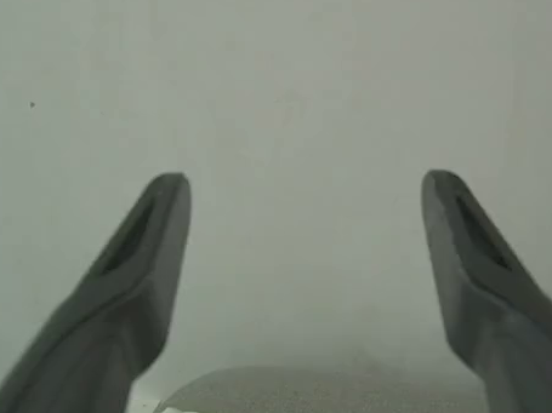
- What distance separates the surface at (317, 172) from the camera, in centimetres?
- 58.8 centimetres.
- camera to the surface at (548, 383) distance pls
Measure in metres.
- 0.067 metres.
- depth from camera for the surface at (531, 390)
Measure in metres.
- 0.068 metres.
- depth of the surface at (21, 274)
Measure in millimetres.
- 806 millimetres.
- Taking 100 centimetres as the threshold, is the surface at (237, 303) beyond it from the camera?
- No.
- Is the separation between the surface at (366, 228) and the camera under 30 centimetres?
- No.
